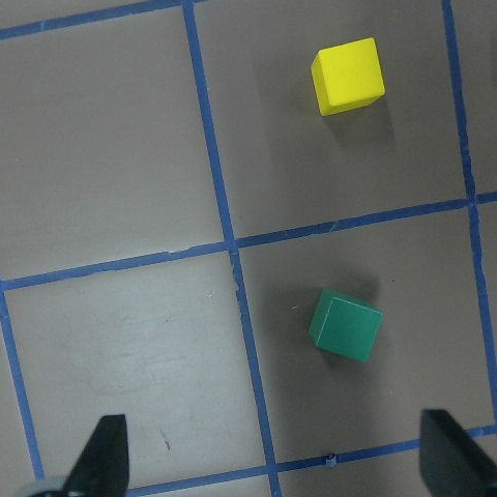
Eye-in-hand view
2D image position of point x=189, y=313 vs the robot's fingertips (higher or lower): higher
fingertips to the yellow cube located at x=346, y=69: right by 8.6 cm; up by 18.6 cm; forward by 27.5 cm
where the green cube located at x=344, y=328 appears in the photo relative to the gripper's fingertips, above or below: above
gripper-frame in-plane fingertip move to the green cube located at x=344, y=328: right by 8.9 cm; down by 4.3 cm
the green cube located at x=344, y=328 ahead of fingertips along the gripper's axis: 27.1 cm
